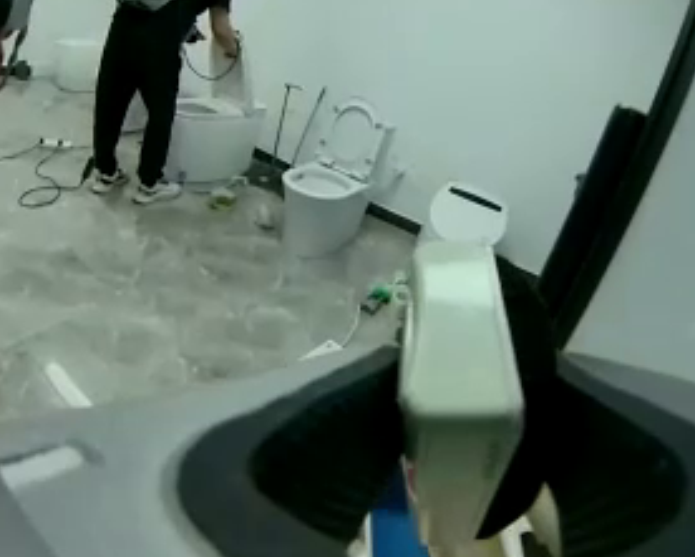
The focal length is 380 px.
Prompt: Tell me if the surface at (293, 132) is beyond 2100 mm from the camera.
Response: Yes

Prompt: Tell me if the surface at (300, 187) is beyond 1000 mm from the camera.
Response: Yes

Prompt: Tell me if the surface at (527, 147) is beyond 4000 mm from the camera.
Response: No

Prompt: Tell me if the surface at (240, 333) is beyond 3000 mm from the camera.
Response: No

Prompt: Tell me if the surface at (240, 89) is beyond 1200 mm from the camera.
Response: Yes

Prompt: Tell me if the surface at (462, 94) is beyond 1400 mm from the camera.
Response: Yes

